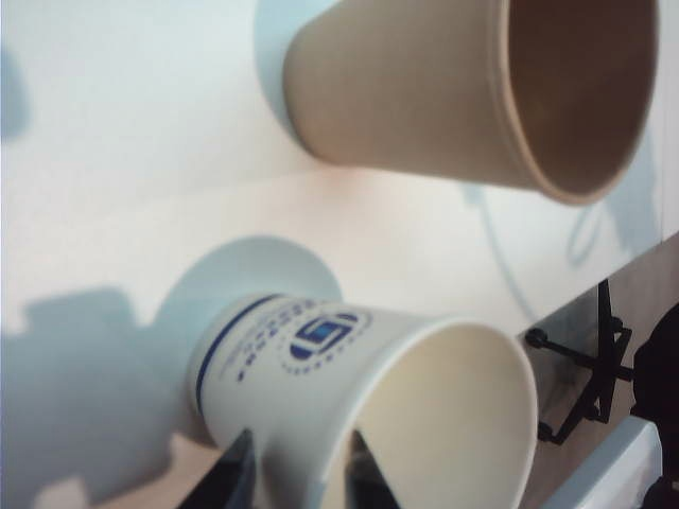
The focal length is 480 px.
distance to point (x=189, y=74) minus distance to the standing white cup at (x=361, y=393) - 0.052 metres.
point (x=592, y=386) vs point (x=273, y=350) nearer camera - Point (x=273, y=350).
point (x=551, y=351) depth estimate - 1.782 metres.
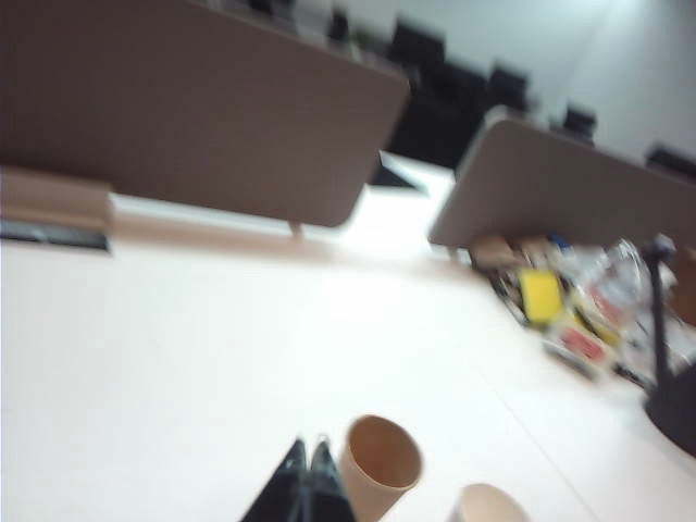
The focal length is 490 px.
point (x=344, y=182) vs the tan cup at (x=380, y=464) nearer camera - The tan cup at (x=380, y=464).
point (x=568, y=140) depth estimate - 0.992 metres.
